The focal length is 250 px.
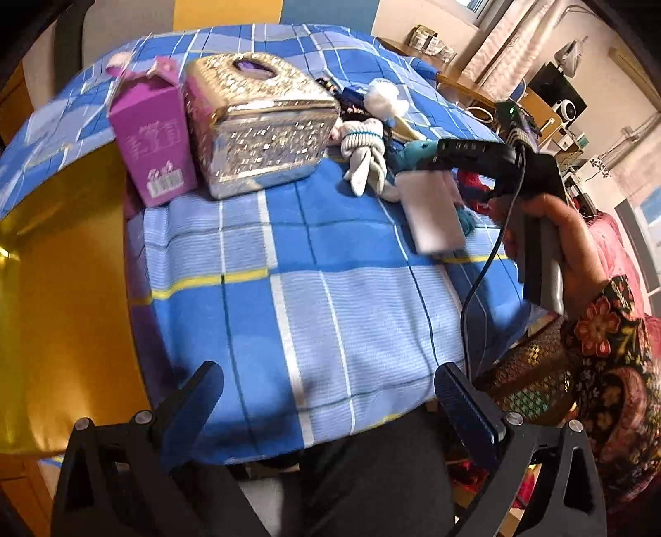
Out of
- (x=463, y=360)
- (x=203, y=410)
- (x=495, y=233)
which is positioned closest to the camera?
(x=203, y=410)

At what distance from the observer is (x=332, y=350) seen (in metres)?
0.197

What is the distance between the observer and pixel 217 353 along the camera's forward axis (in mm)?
173

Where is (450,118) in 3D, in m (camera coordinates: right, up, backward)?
(0.310, 0.433, -0.483)

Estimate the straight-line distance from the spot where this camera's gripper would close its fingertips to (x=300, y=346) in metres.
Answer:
0.066

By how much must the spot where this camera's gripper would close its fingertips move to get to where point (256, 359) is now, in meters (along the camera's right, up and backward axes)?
(-0.053, -0.018, -0.050)

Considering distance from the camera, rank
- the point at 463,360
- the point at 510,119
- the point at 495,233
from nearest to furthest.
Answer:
the point at 510,119 → the point at 463,360 → the point at 495,233

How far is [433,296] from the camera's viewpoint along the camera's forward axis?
24.5cm

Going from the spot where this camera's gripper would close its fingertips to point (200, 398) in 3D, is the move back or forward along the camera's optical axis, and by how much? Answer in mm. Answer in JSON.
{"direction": "back", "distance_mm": 46}

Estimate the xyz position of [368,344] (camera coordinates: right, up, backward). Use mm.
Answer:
(33, -46, -207)

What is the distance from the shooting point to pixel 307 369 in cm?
18.8

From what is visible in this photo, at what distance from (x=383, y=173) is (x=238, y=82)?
0.603ft

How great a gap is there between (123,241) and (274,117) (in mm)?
160

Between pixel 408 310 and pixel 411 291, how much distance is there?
21mm

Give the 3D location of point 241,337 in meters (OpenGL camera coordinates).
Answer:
(-0.066, -0.037, -0.182)

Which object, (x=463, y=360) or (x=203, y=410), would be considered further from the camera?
(x=463, y=360)

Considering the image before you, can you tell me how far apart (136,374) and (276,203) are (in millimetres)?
197

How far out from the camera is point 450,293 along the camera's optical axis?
0.830ft

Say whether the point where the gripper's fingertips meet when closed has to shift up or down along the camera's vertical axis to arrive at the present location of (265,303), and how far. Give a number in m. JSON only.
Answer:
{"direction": "up", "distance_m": 0.023}

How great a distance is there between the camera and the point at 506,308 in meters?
0.271

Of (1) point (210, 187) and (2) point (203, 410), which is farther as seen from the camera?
(1) point (210, 187)

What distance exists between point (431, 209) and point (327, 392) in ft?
0.680

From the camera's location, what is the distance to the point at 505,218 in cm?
17.9

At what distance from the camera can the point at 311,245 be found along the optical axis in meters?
0.231

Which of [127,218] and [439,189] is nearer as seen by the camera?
[127,218]

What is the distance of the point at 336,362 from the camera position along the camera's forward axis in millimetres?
195

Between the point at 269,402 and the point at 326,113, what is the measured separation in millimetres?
253
